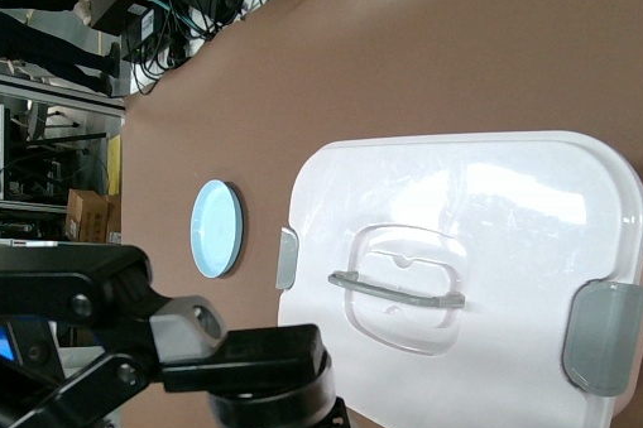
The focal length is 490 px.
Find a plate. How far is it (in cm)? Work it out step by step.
Pixel: (216, 224)
Endpoints: (216, 181), (216, 277)
Apparent span = 277 − 181 = 96 px
Actual span ≈ 18.1 cm
Distance from the camera = focal length × actual span / apparent span = 490 × 18.1 / 96 = 92.4 cm
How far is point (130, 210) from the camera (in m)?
1.328
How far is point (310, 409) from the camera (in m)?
0.127
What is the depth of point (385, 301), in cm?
41.1
